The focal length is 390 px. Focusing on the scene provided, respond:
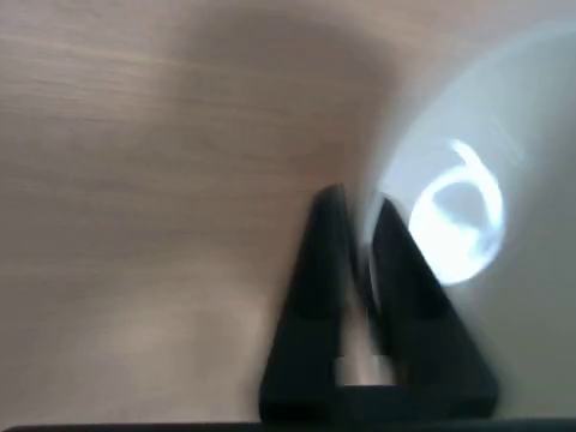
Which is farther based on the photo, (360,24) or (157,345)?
(360,24)

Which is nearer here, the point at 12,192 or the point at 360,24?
the point at 12,192

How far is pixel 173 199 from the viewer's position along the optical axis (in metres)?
0.179

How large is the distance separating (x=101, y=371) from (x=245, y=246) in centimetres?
7.5

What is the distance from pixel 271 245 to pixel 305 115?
2.82 inches

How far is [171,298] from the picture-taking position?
0.559ft

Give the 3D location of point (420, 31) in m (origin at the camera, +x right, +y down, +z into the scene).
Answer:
(0.083, -0.115, 0.238)

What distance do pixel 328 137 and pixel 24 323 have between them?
0.155 meters

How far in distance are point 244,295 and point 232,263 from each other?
16 mm

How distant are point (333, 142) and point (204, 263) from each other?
0.302 ft

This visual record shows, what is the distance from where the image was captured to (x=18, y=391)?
14.7 cm

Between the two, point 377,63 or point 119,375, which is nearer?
point 119,375

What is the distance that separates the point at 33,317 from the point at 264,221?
0.098 metres

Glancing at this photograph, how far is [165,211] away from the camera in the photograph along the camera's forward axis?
178mm

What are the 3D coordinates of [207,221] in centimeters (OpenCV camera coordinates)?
(-3.7, 0.3, 18.3)

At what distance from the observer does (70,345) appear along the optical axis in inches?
6.19

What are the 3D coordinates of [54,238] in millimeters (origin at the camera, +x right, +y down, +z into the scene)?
(-93, 9, 164)

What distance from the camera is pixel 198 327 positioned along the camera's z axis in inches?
6.68

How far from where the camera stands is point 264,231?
19.0 centimetres

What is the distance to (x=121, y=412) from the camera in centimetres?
15.8

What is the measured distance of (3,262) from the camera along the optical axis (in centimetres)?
15.7
